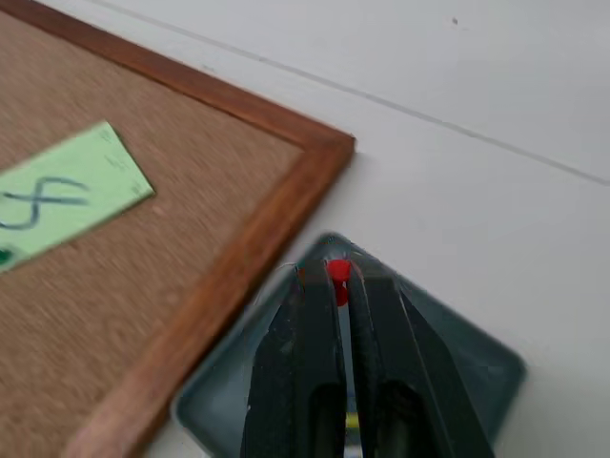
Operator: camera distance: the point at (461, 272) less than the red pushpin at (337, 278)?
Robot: Nope.
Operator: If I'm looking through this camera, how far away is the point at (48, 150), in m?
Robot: It's about 0.178 m away.
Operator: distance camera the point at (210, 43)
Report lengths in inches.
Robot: Around 9.4 in.
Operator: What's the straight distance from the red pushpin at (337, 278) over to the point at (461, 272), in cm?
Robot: Looks like 9.3 cm.
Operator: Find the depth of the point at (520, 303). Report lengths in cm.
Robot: 15.3 cm from the camera.
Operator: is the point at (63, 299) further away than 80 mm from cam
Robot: Yep.
